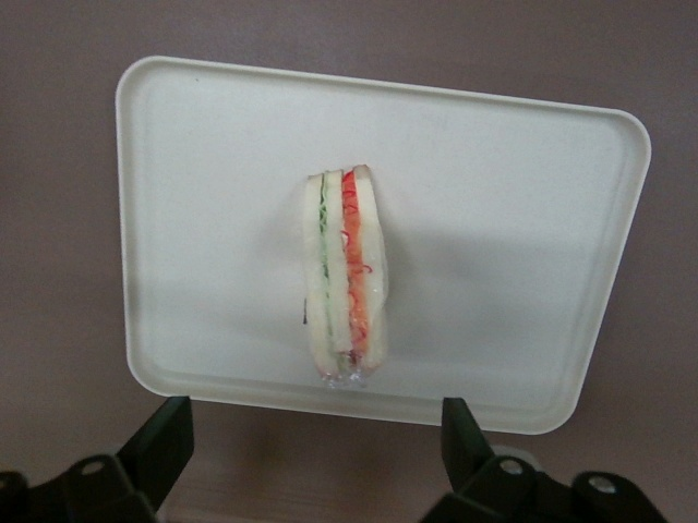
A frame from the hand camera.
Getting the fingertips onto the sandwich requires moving 9 mm to the right, 29 mm up and 110 mm forward.
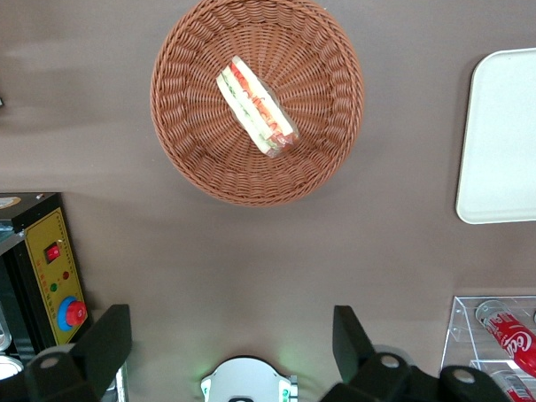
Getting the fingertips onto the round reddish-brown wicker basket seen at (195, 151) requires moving 85 mm to the left, 65 mm up and 381 mm forward.
